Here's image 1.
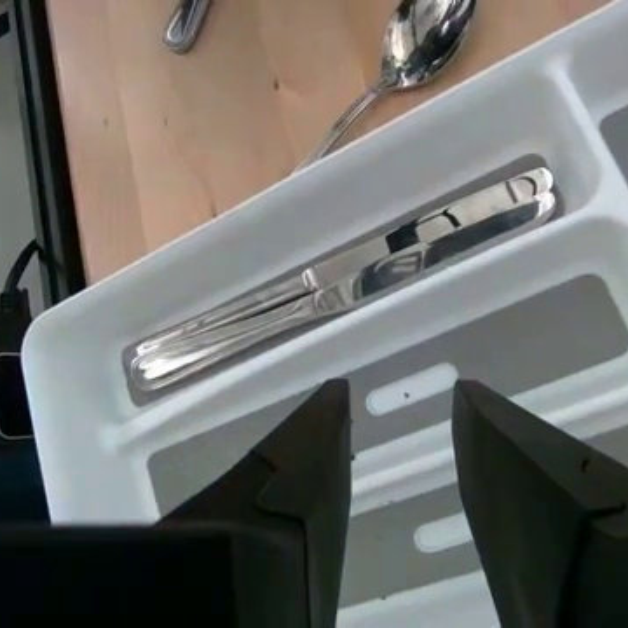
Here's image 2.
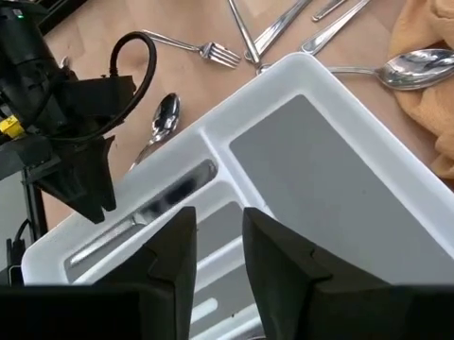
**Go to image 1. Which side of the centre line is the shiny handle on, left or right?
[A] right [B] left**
B

